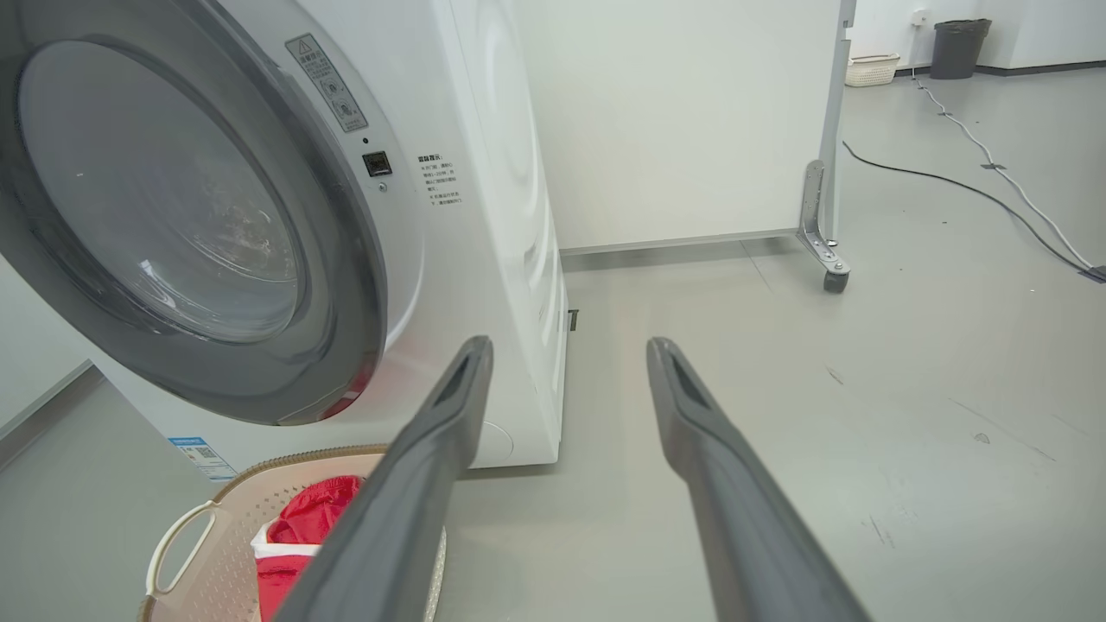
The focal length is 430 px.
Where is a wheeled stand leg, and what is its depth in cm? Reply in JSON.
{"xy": [835, 282], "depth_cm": 84.2}
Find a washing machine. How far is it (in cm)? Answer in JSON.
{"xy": [182, 249], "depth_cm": 47.4}
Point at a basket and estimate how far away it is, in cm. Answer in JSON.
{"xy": [209, 594], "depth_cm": 45.0}
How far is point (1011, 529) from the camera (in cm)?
44.6
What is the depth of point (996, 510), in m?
0.464
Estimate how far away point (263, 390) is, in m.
0.461
